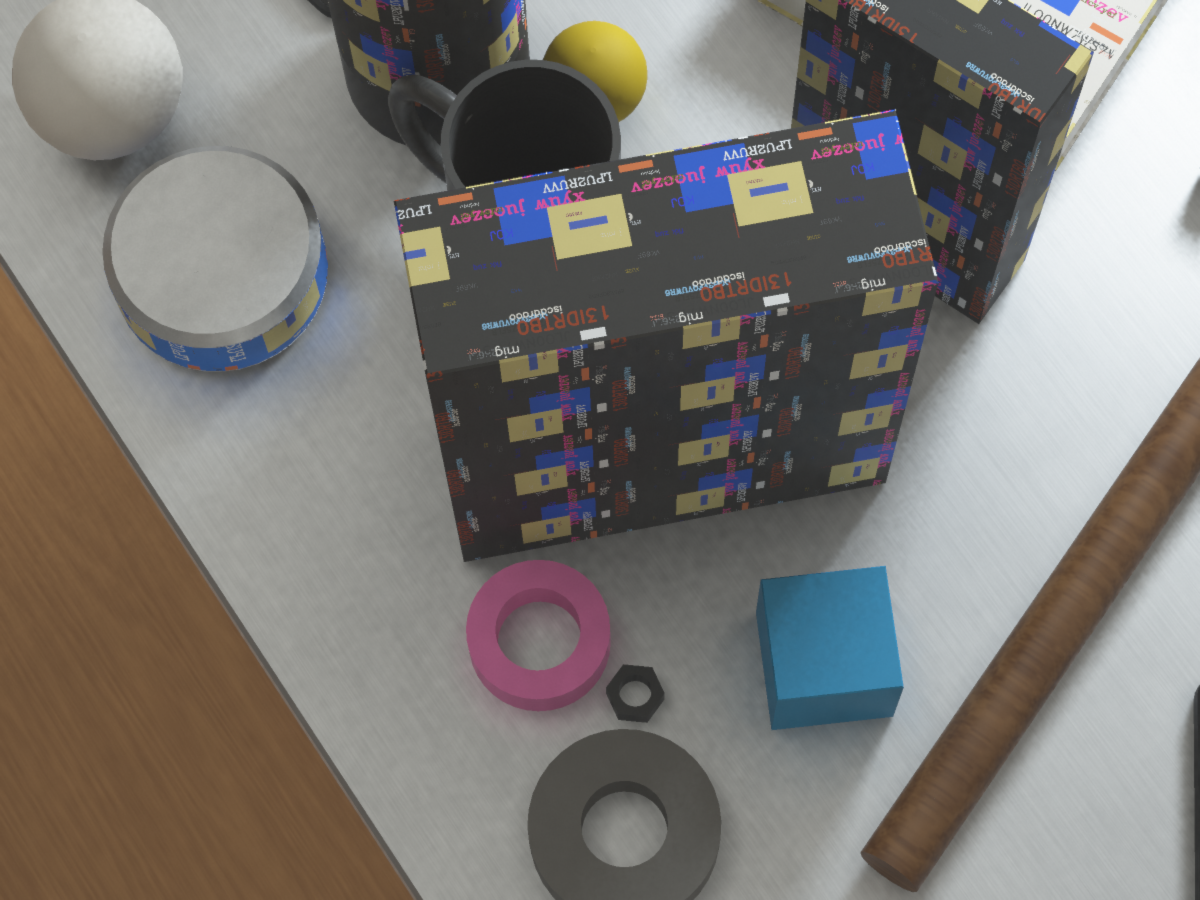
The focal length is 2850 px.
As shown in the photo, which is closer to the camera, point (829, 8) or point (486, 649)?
point (829, 8)

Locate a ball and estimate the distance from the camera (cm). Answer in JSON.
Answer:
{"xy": [97, 77], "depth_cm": 109.6}

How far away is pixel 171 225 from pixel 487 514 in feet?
0.58

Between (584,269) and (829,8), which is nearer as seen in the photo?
(584,269)

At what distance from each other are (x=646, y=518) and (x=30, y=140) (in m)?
0.30

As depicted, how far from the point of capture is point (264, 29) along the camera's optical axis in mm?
1171

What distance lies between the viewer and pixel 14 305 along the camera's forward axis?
1958 millimetres

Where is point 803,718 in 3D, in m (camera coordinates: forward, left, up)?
(1.060, -0.076, -0.100)

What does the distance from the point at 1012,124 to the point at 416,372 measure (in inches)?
10.87

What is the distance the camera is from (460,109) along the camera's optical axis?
1042mm

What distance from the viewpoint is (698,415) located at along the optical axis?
98.6 cm

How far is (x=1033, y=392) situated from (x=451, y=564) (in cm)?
23.7

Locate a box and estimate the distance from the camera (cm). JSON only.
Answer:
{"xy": [955, 118], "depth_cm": 98.7}

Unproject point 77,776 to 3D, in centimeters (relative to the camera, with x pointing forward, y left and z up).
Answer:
(185.1, 34.0, -21.2)

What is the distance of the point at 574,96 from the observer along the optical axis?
1056 millimetres

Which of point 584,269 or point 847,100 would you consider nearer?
point 584,269

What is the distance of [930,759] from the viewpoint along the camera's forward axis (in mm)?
1048

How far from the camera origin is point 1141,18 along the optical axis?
1.13 meters

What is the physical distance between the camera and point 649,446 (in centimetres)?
100.7
